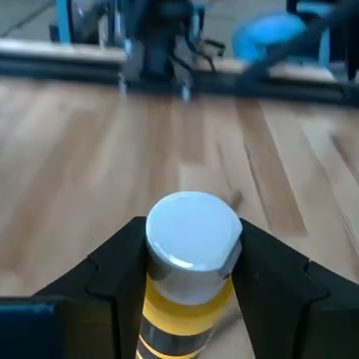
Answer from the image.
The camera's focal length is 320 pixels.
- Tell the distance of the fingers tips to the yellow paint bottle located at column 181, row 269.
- Around 1.2 in, I'd say.
